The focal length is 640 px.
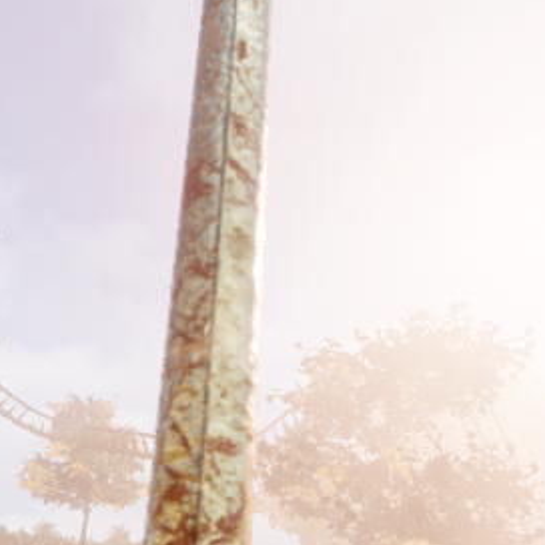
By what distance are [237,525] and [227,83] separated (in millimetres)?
536

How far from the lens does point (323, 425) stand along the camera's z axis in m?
32.1

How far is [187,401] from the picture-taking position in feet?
1.92

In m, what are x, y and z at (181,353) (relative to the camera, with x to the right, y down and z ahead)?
(-0.09, 0.08, 0.62)

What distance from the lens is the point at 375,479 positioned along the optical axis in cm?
2589

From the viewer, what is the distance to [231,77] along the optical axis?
834 mm

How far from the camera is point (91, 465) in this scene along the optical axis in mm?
41488

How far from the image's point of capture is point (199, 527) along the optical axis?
51 cm

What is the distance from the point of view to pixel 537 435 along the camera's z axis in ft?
271

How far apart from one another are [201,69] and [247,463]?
53cm

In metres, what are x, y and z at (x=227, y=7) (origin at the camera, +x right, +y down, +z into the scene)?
(-0.07, -0.34, 0.92)

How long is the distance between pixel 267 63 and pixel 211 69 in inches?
3.6

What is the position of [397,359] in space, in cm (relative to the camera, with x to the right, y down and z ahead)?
(476, 376, 2691)

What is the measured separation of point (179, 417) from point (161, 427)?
1.1 inches

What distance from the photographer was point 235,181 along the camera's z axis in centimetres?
74

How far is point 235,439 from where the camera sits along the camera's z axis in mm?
574

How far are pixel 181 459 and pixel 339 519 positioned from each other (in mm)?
30995
